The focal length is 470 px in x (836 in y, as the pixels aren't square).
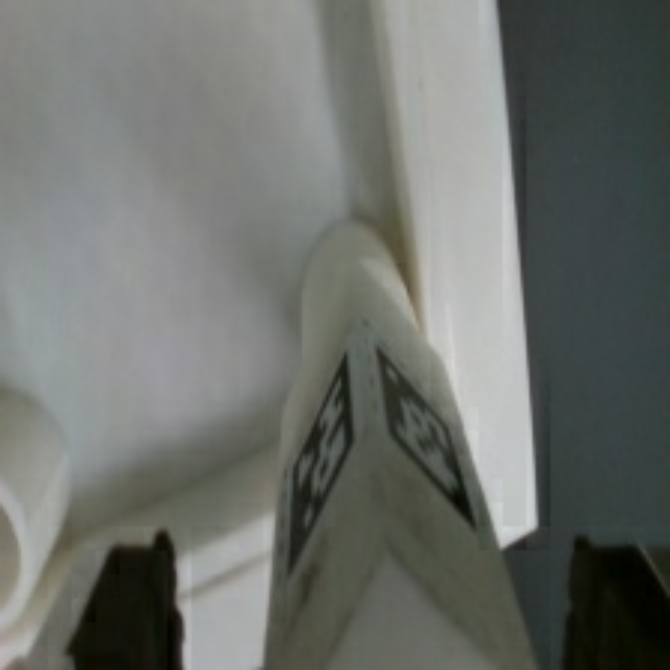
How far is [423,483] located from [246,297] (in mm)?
92

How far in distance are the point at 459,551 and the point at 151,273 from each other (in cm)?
11.4

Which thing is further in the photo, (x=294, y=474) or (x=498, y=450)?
(x=498, y=450)

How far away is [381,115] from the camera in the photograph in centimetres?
14.6

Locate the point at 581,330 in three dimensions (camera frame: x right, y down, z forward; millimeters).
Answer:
(85, 0, 167)

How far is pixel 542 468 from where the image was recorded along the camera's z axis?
0.581ft

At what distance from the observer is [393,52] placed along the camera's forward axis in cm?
11.8

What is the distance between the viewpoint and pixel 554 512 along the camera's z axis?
18.2 centimetres

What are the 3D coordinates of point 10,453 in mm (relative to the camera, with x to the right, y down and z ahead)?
(-99, 21, 142)

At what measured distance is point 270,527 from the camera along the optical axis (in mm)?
143

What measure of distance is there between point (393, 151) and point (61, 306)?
0.353ft

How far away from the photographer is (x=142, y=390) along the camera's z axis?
0.157 m

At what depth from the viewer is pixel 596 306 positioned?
0.545 feet

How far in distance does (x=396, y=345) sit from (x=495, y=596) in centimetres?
3.8

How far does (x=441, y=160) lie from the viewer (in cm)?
12.3

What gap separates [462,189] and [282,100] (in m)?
0.056

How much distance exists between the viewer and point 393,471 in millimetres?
71

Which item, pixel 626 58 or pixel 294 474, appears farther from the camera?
pixel 626 58

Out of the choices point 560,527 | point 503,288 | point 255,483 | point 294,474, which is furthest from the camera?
point 560,527

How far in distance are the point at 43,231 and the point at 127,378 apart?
35 mm

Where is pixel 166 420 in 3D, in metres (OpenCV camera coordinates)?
(-0.059, 0.017, 0.159)

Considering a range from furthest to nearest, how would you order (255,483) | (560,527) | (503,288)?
(560,527)
(255,483)
(503,288)

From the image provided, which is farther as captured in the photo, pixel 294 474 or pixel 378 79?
pixel 378 79
